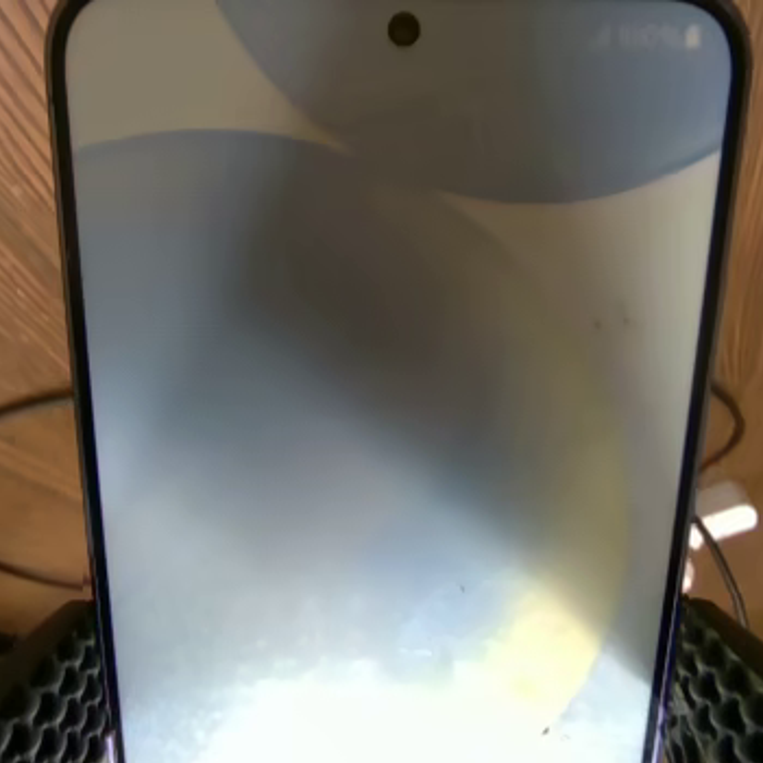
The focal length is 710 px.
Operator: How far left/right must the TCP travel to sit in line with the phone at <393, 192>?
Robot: Right by 0.4 centimetres.
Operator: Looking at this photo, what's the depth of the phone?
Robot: Roughly 6.5 centimetres.
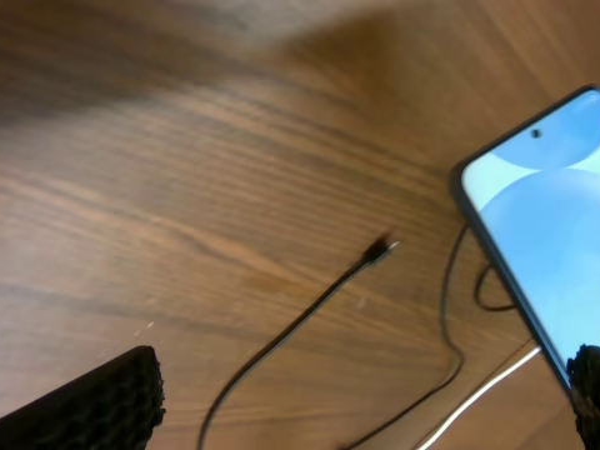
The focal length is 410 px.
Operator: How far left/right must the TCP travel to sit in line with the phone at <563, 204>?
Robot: Right by 7.8 centimetres.
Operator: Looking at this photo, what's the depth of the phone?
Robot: Roughly 15.1 centimetres.
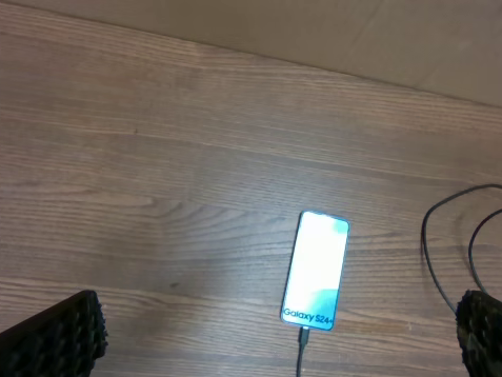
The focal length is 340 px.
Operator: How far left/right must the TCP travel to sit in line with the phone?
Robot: Right by 6.7 centimetres.
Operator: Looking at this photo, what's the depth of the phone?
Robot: Roughly 49.1 centimetres.
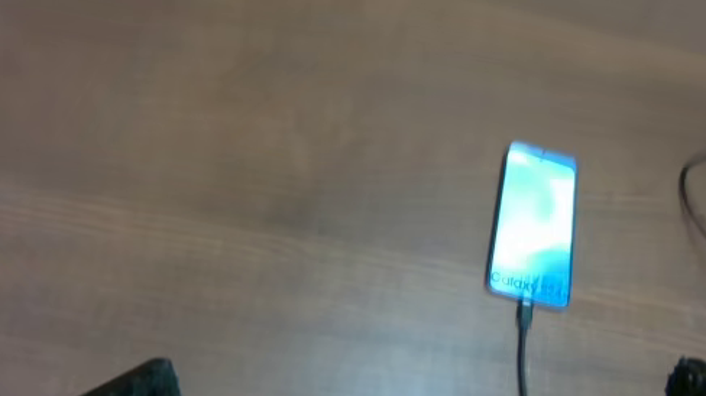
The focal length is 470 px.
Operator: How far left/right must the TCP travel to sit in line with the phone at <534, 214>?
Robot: Right by 11.6 centimetres.
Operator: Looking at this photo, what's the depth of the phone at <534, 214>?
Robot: Roughly 44.7 centimetres.
